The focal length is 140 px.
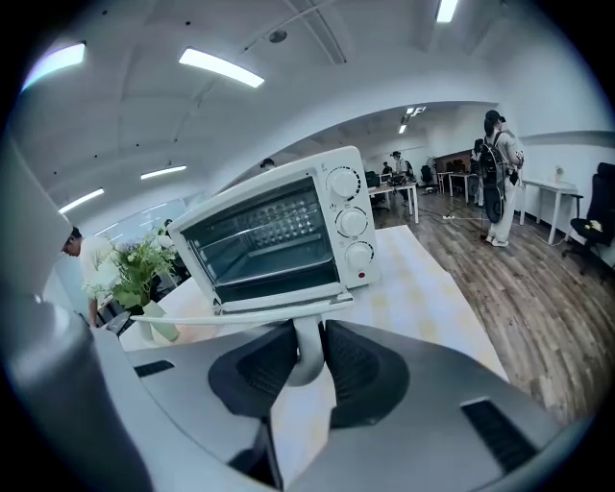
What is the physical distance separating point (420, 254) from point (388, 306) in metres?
0.218

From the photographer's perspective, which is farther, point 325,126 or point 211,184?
point 211,184

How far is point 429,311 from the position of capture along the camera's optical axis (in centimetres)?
20.1

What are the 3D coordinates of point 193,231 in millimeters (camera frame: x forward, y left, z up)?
(281, 269, 41)

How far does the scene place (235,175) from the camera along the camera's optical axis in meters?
3.795

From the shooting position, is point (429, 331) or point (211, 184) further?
point (211, 184)

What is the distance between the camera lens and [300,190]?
0.251 meters

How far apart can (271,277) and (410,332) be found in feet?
0.939

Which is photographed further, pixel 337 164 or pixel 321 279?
pixel 321 279

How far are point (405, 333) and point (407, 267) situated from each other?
7.53 inches

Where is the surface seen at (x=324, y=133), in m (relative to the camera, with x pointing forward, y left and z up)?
(2.856, -0.318, 2.705)

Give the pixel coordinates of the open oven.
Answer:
[280, 240]

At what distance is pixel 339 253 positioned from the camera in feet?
0.850

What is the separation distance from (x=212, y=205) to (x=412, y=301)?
0.416 meters

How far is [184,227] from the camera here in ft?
0.844

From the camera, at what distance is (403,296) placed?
10.02 inches

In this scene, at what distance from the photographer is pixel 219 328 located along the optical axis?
302 mm

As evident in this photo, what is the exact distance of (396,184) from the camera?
2440mm
